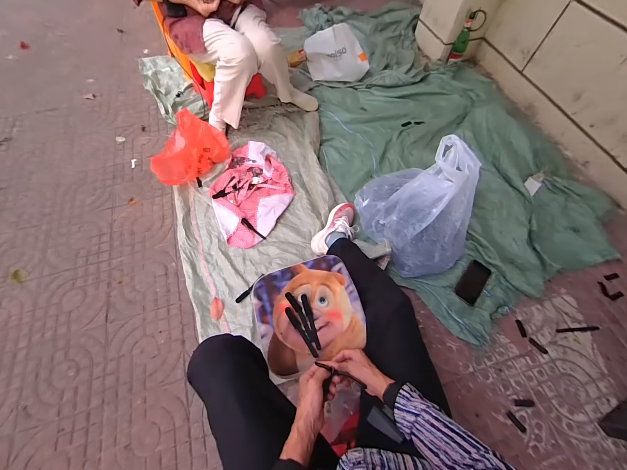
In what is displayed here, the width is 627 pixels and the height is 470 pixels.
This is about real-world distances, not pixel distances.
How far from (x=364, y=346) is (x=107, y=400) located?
0.83 meters

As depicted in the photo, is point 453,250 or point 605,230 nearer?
point 453,250

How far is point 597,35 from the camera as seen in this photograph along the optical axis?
100.6 centimetres

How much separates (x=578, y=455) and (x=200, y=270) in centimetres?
133.3

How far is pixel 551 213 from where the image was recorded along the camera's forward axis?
110.3 centimetres

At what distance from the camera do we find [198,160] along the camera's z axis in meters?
1.15

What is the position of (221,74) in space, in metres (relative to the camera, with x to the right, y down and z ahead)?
(-0.356, -0.625, 1.031)

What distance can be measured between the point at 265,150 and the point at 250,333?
793 millimetres

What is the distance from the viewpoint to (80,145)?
1.30 metres

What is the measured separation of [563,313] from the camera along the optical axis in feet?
3.22

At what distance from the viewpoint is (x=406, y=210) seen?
2.964ft

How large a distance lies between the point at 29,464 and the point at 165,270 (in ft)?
2.07

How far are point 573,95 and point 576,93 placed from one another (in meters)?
0.01

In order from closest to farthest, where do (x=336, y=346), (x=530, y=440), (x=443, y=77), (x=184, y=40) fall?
(x=336, y=346) < (x=530, y=440) < (x=184, y=40) < (x=443, y=77)

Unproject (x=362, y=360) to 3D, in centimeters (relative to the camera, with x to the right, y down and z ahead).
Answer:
(10.5, 26.9, 56.6)

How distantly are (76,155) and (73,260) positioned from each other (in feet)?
1.85

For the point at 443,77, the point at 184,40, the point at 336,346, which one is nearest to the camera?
the point at 336,346

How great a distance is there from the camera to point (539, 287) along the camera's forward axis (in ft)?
3.17

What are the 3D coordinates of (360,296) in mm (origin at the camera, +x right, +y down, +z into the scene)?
(124, 160, 694)

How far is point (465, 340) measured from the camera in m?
0.89

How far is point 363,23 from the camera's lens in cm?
166.4

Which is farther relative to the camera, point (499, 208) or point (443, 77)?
point (443, 77)
